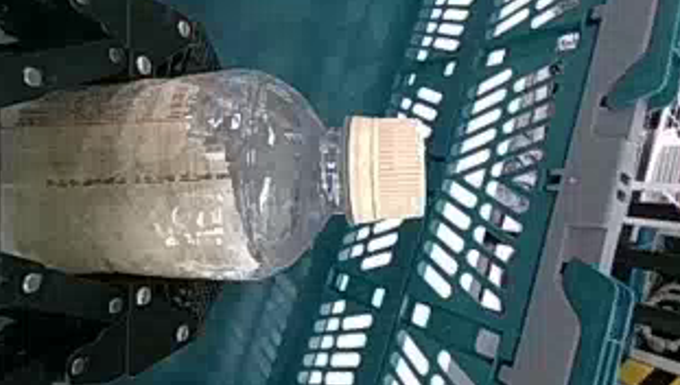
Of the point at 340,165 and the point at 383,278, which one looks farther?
the point at 383,278

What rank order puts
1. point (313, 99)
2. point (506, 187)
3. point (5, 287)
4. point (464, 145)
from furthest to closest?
point (313, 99) → point (464, 145) → point (506, 187) → point (5, 287)

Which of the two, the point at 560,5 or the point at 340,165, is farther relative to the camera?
the point at 560,5

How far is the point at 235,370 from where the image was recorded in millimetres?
362

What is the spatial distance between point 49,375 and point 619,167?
0.707ft

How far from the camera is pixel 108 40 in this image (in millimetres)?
135

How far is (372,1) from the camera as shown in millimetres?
405

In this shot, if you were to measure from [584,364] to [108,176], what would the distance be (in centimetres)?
18.4

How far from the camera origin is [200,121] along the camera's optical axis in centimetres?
13.0

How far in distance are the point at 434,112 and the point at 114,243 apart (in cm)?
25.1

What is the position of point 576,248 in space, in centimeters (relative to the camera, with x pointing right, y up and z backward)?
(10.7, -2.5, -20.4)

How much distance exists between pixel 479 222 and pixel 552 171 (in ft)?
0.171

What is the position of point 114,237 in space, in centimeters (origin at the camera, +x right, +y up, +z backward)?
(-6.2, -1.2, -13.9)

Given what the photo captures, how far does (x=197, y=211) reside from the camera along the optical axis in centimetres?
13.1

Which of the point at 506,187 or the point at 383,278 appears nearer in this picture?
the point at 506,187

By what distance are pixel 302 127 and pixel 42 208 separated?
0.077 meters

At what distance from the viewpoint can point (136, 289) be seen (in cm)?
14.3

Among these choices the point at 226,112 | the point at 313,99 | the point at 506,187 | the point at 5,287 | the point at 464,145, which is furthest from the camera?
the point at 313,99

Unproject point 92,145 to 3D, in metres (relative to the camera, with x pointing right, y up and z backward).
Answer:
(-0.067, 0.013, -0.138)

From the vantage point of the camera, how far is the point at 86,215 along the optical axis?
140 millimetres

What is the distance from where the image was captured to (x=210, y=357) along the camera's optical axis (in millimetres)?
354

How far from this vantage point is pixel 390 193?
0.139m

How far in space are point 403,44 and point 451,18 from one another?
0.213ft
